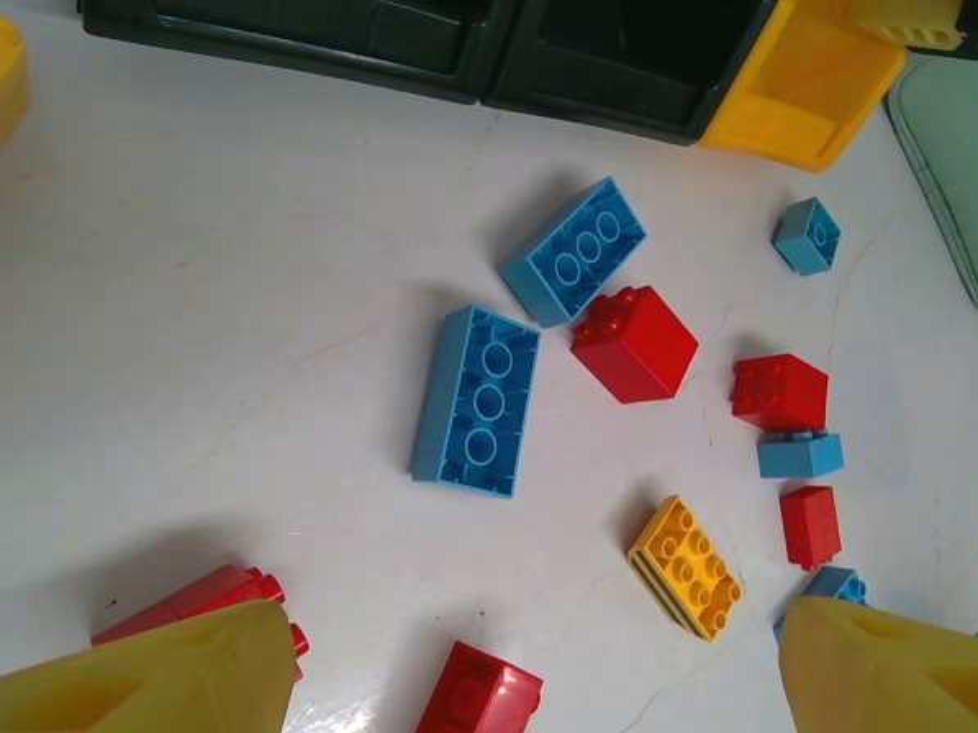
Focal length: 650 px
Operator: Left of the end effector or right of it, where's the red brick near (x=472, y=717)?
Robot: Left.
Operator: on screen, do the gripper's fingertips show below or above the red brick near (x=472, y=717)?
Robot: Above.
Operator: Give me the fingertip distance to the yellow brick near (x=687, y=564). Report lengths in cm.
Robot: Around 20.4 cm.
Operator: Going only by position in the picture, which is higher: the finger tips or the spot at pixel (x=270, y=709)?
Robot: The finger tips.
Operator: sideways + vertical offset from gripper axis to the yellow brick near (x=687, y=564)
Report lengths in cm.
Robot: Right 6.8 cm, down 11.8 cm.
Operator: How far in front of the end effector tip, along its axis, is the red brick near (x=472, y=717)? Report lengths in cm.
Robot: Around 7.3 cm.
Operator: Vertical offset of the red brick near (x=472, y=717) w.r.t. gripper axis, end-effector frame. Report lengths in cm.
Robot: Down 11.3 cm.
